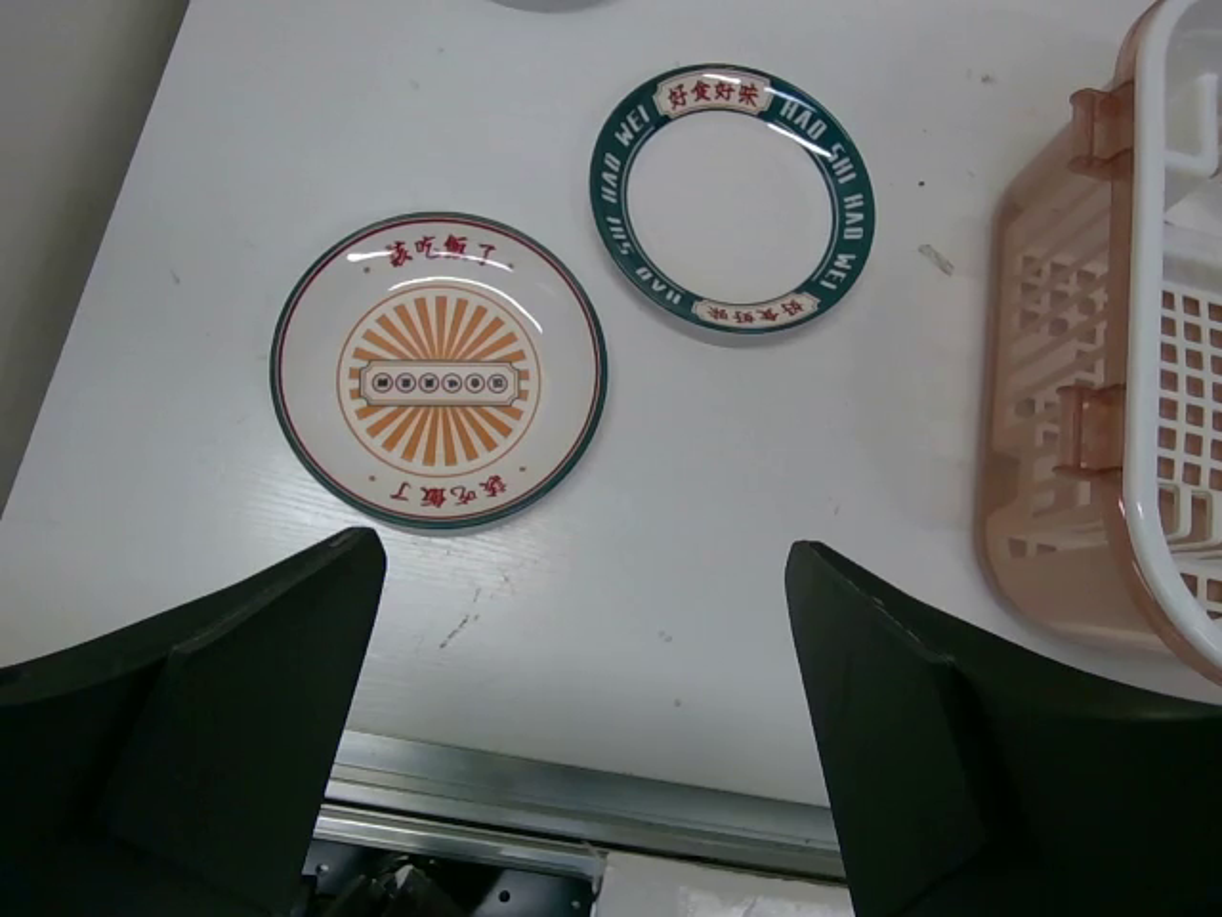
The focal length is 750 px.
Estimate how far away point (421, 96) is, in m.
0.503
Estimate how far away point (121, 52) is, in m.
0.474
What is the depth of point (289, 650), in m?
0.110
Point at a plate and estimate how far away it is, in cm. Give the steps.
Position in the image: (440, 352)
Opposite edges: (272, 371), (606, 371)
Apparent size = 606 − 272 = 334 px
Actual size ≈ 20.0 cm
Depth = focal length × actual size ÷ apparent size = 750 × 20.0 ÷ 334 = 44.9 cm
